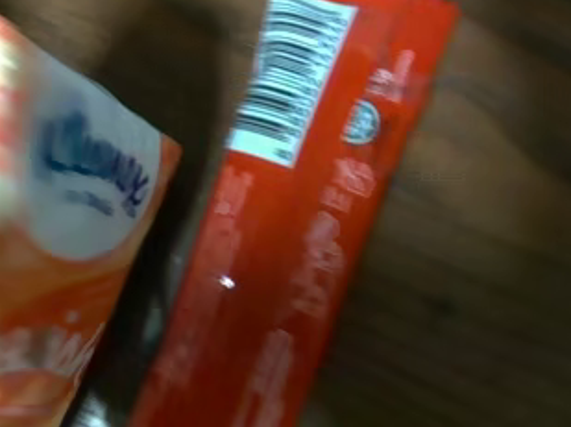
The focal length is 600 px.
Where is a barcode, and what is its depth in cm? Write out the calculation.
Position in the image: (305, 26)
Edges: (255, 66), (322, 87)
Span in pixels = sqrt((322 - 255)**2 + (87 - 66)**2) = 70 px
Actual span ~ 1.3 cm
Depth = focal length * actual span / span in pixels = 600 * 1.3 / 70 = 11.1 cm
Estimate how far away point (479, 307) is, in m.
0.111
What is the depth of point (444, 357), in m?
0.112
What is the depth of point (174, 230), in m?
0.119
